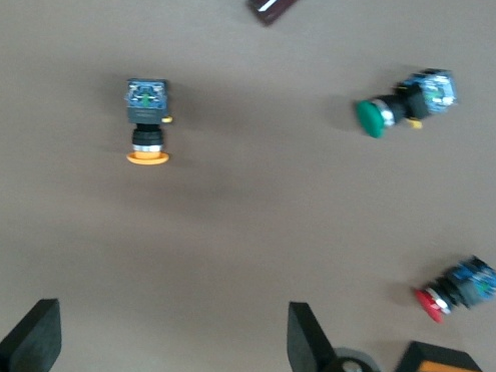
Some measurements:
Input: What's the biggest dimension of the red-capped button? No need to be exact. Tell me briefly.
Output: Lengthwise, the red-capped button comes in at around 0.08 metres.
